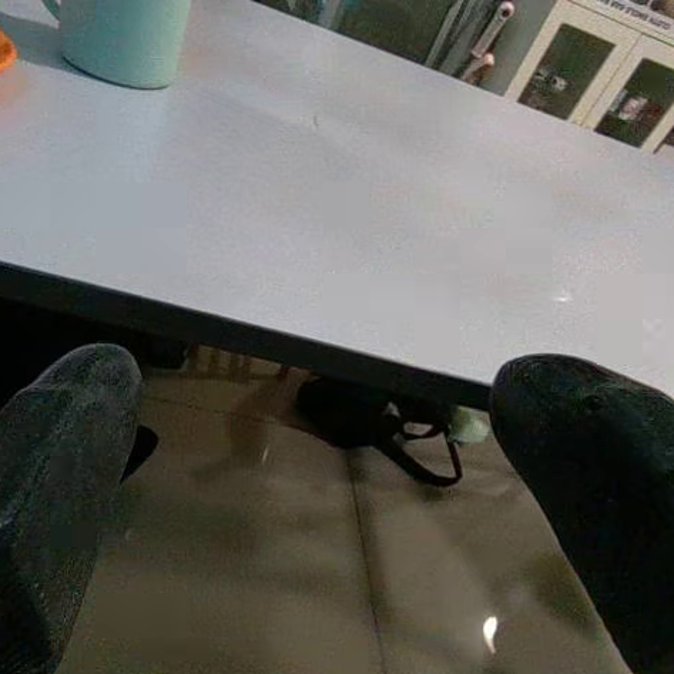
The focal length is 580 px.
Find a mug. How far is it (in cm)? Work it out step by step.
Pixel: (124, 42)
Edge pixels: (63, 44), (181, 44)
Apparent size = 181 − 63 = 118 px
Real size ≈ 7.3 cm
Distance from the camera = focal length × real size / apparent size = 580 × 7.3 / 118 = 35.9 cm
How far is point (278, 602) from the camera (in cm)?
88.5
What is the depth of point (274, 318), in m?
0.23
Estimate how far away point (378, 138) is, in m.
0.45
